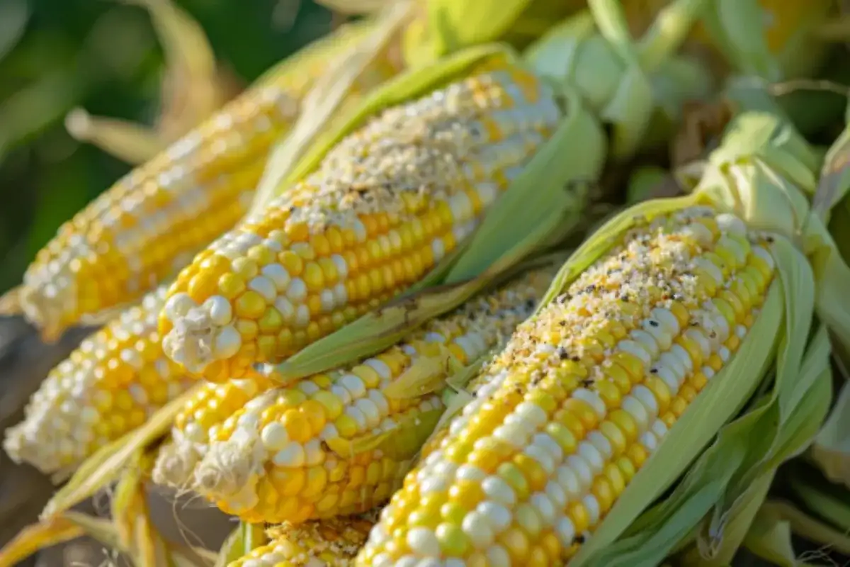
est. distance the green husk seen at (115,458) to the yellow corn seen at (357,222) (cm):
11.6
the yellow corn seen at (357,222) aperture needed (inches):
1.9
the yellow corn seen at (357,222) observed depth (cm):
42.8
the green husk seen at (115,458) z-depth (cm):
44.7
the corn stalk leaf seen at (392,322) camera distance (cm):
42.7
